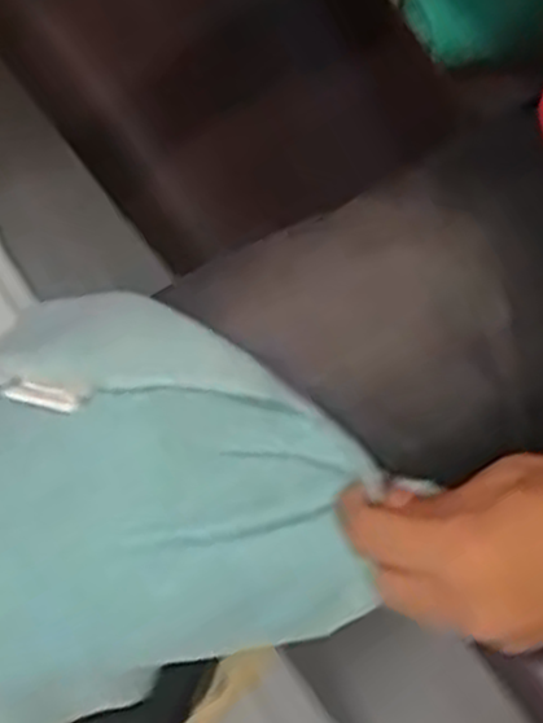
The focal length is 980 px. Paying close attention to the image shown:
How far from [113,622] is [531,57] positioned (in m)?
0.380

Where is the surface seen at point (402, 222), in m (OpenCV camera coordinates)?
(0.054, -0.057, 0.399)

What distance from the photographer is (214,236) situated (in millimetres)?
537

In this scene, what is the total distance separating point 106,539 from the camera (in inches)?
15.20

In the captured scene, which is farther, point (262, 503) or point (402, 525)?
point (262, 503)

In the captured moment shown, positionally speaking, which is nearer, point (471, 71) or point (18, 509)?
point (18, 509)

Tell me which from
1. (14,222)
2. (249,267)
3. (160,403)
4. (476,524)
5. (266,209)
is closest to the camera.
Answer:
(476,524)

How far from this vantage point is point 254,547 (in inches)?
15.57

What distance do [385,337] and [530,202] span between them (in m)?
0.091

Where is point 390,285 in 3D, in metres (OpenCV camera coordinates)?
(0.047, -0.030, 0.385)

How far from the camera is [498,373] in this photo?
0.399 meters

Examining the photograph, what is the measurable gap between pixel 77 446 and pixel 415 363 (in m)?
0.137

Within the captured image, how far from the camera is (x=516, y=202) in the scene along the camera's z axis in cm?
41.1

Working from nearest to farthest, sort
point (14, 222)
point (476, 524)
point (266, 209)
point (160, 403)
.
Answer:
point (476, 524) < point (160, 403) < point (266, 209) < point (14, 222)

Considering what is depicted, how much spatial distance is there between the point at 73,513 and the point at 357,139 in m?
0.279

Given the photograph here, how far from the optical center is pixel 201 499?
387 millimetres

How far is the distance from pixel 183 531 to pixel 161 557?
1.3cm

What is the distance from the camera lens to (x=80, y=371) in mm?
392

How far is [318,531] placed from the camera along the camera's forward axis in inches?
15.68

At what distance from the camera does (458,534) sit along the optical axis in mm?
338

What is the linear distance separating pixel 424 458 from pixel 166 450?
0.342 ft

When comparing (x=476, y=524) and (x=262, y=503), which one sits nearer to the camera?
(x=476, y=524)

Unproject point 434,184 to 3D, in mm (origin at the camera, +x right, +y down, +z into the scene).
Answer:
(70, -76, 416)
